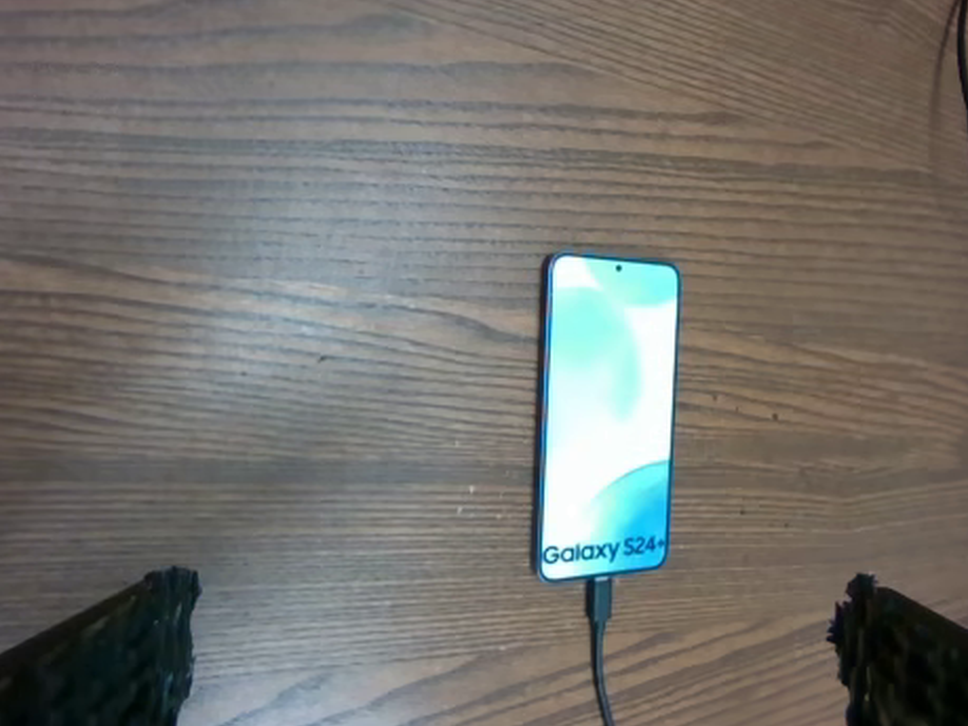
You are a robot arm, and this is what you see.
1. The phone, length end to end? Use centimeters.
15.6 cm
